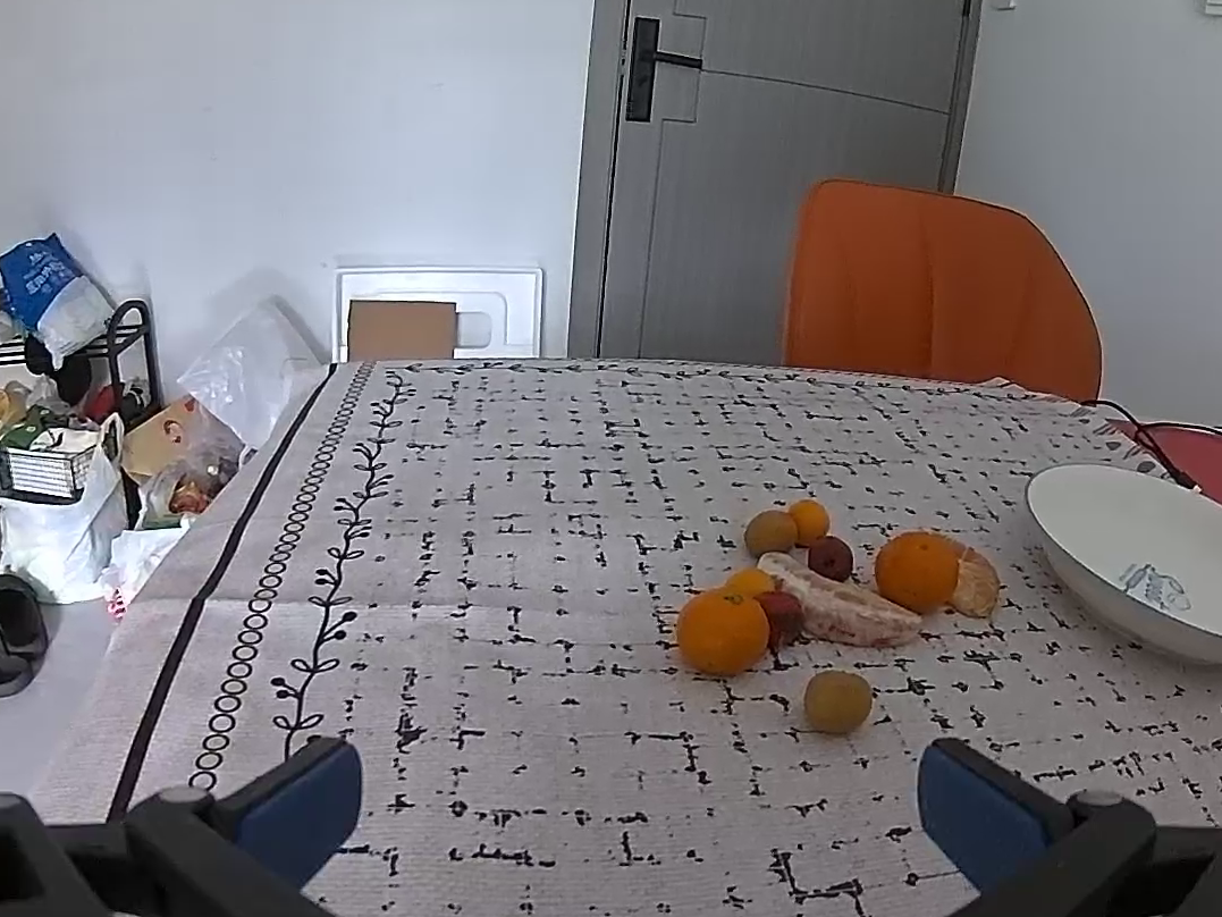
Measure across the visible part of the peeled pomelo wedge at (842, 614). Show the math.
Real size ~ 6.9 cm
Edges: (774, 584), (906, 642)
Size in pixels = sqrt((906 - 774)**2 + (642 - 584)**2) = 144 px
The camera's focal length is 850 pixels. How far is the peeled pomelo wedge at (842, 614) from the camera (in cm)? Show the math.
Depth = focal length * real size / size in pixels = 850 * 6.9 / 144 = 40.7 cm
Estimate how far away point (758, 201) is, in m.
1.795
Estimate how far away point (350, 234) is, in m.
1.698
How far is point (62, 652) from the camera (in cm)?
136.2
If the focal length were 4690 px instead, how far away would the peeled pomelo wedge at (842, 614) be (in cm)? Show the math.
Depth = focal length * real size / size in pixels = 4690 * 6.9 / 144 = 224.7 cm
